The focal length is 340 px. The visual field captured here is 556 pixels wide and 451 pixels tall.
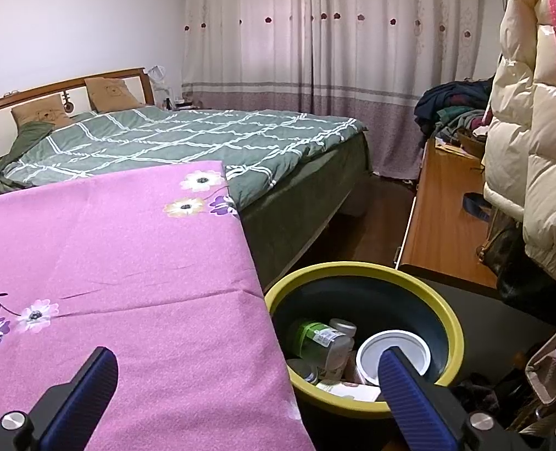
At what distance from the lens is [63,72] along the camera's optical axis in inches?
84.94

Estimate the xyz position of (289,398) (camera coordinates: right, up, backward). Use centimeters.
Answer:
(1.0, -12.1, -21.7)

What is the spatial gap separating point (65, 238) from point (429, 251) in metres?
0.728

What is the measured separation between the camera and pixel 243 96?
325.2 centimetres

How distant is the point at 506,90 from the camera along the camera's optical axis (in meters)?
0.371

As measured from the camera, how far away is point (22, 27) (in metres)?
1.692

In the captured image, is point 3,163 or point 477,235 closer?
point 477,235

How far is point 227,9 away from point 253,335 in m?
3.571

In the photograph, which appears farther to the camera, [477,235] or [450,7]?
[450,7]

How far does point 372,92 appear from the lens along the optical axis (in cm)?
273.1

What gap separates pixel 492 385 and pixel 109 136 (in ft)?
7.840

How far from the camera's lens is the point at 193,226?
436 millimetres

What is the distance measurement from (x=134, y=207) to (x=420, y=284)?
427 mm

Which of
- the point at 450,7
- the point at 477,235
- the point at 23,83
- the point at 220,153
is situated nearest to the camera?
the point at 477,235

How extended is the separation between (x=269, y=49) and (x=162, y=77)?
3.540ft

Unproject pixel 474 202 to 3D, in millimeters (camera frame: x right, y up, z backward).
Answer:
(617, 85, -932)

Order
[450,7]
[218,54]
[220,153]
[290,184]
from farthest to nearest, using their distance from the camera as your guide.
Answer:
[218,54] → [450,7] → [220,153] → [290,184]

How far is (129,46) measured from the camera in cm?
268.0

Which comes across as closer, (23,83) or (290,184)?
(290,184)

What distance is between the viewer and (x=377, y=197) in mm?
2654

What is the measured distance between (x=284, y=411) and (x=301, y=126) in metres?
1.877

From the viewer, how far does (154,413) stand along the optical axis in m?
0.191

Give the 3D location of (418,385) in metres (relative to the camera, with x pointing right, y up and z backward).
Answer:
(0.042, -0.045, -0.085)
